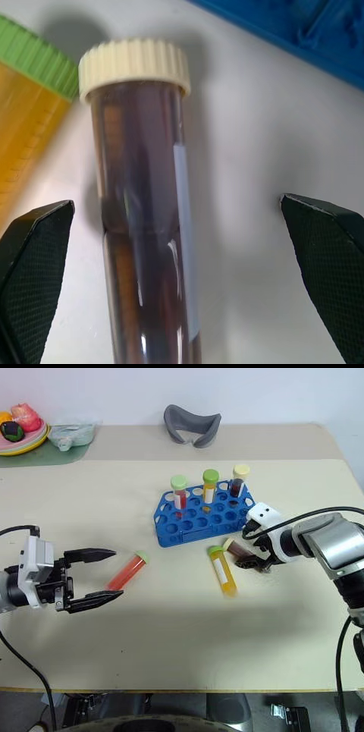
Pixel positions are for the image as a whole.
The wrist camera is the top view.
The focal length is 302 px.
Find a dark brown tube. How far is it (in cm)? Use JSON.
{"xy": [142, 228], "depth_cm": 8.8}
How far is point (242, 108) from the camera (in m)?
0.109
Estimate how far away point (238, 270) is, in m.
0.107
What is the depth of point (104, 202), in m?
0.093
